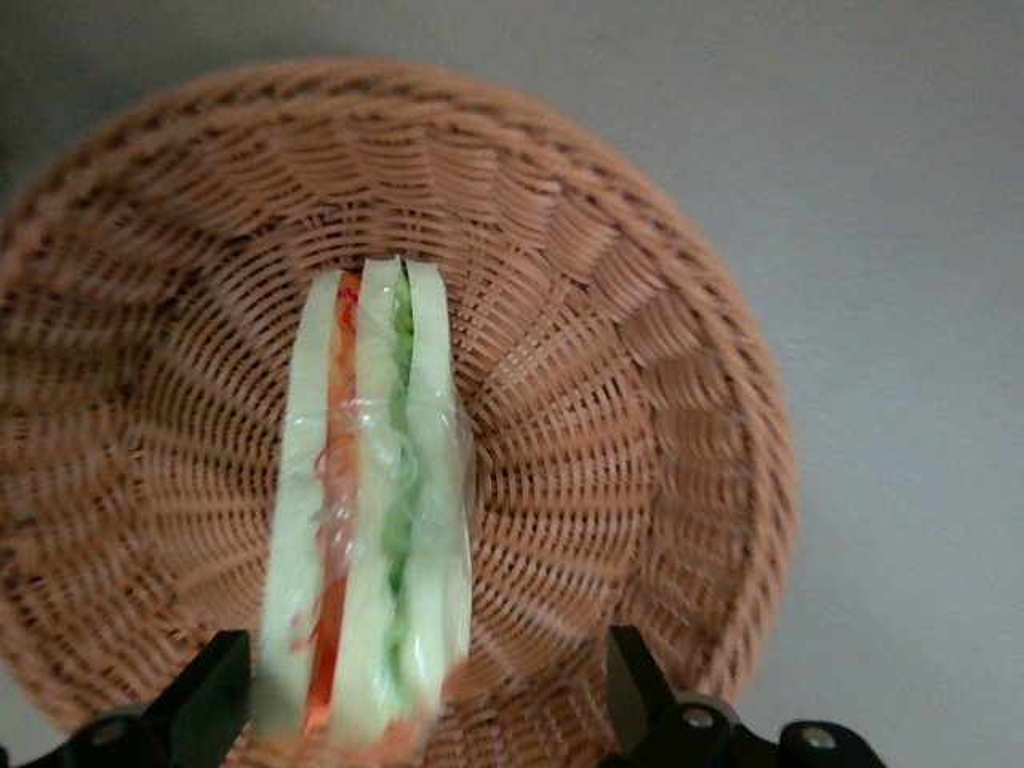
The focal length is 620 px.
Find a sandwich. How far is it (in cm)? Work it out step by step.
Location: (370, 514)
Endpoints: (278, 490), (470, 514)
Size in the image = sqrt((470 - 278)**2 + (514 - 490)**2) = 193 px
True size ~ 5.2 cm
Depth = focal length * true size / size in the image = 620 * 5.2 / 193 = 16.7 cm
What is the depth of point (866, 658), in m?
0.271
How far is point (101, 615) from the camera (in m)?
0.233
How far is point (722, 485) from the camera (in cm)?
21.9
